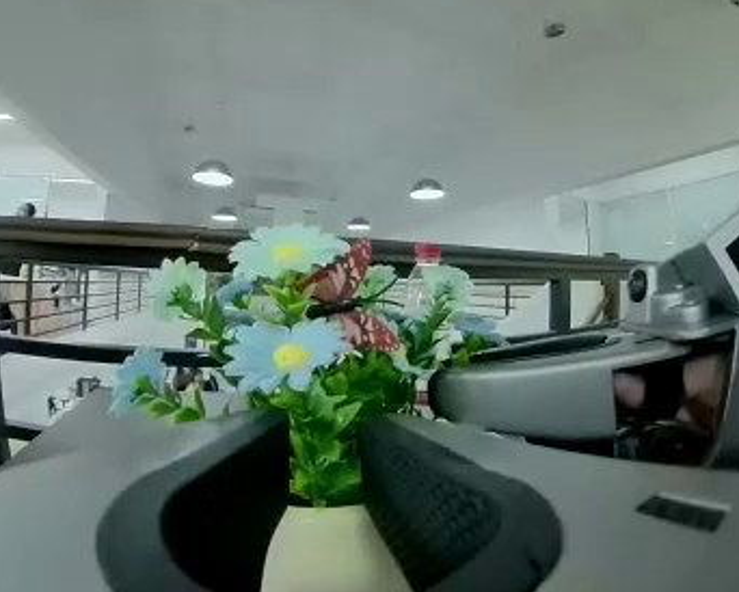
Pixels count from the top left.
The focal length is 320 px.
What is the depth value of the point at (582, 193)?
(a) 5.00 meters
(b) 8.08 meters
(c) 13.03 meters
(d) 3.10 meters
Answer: a
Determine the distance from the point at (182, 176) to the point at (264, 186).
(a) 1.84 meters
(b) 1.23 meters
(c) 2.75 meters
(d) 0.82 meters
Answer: a
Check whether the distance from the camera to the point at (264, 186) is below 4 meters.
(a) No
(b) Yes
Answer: a
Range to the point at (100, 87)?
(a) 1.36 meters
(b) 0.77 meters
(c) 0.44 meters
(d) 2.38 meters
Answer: d
